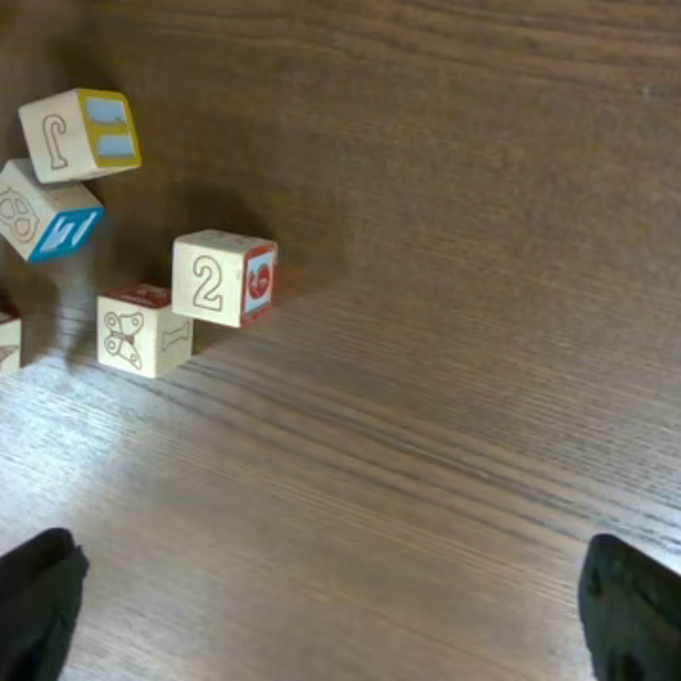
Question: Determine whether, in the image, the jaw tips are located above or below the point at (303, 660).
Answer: above

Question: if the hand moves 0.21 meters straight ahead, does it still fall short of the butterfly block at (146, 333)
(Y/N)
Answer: N

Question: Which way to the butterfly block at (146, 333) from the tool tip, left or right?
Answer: left

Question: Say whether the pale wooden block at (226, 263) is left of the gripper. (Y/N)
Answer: Y

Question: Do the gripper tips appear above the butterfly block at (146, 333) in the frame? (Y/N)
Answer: N

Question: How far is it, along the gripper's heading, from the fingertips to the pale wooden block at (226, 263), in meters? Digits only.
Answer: 0.146

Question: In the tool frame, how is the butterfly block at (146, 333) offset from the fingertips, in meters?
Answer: left 0.074, down 0.031, forward 0.155

